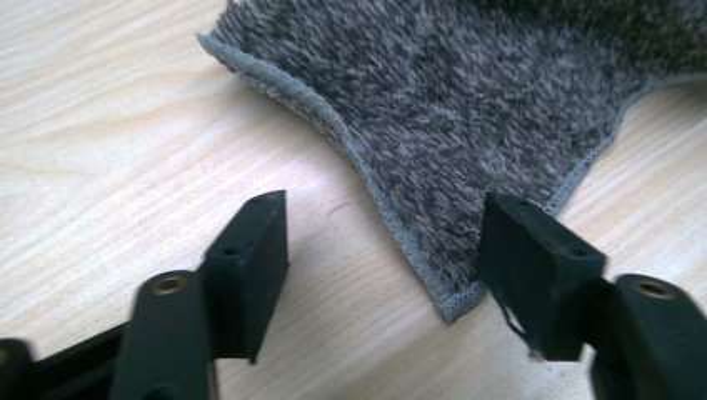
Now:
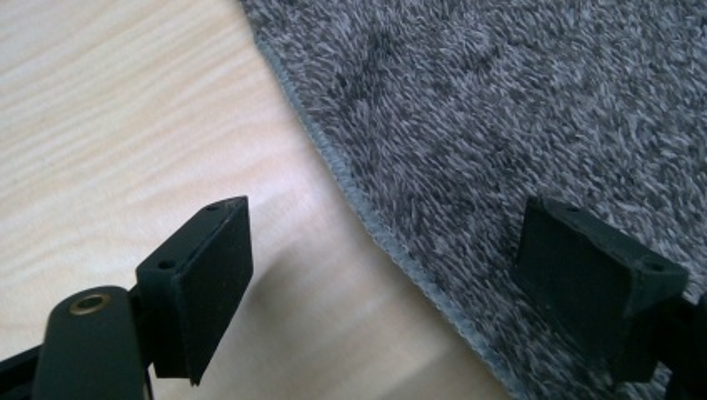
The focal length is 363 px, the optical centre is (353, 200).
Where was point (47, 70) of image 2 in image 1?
out of view
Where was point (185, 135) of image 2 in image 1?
[97, 80]
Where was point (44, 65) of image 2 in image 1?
out of view
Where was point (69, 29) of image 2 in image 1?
out of view
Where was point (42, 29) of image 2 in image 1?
out of view
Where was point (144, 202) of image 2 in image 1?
[49, 137]
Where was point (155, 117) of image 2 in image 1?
[70, 62]
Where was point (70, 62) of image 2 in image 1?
out of view
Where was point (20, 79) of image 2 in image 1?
out of view
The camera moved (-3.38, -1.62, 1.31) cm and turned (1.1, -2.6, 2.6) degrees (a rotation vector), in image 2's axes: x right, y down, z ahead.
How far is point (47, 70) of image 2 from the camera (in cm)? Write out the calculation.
Match in image 1: out of view, so can't triangulate
Depth by eye ≈ 15.1 cm
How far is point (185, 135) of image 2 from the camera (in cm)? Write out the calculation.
Match in image 1: (97, 80)
Lens distortion: small
Without the rotation = (97, 80) rotated by (-1.1, 2.6, -2.6) degrees = (118, 102)
Parallax in x = 118 − 185 = -67 px
Pixels from centre = 118 − 353 = -235 px
Depth = (focal length × move right − pixels from centre × move ahead) ÷ parallax = (363 × (-3.38) − (-235) × 1.31) ÷ (-67) = (-1226.94 − (-307.85)) ÷ (-67) = -919.09 ÷ (-67) = 13.7 cm
